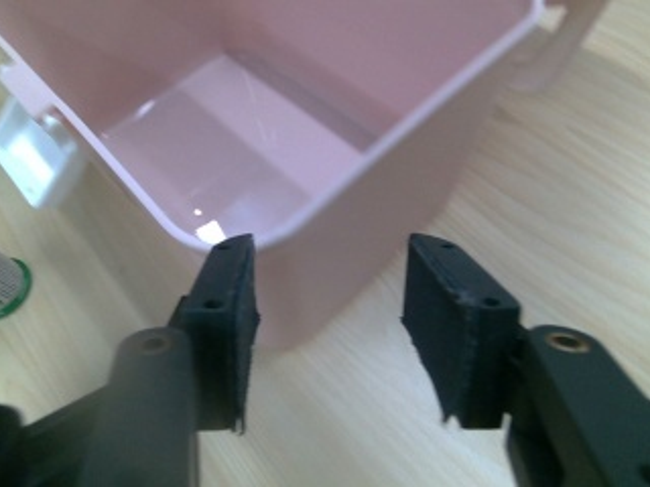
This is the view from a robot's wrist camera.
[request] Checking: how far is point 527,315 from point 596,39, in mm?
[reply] 224 mm
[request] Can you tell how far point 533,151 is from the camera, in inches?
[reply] 11.2 in
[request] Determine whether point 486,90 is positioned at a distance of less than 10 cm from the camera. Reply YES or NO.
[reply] NO
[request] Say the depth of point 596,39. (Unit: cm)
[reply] 32.9 cm
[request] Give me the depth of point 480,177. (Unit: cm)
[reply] 27.7 cm
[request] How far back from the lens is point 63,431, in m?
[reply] 0.058 m
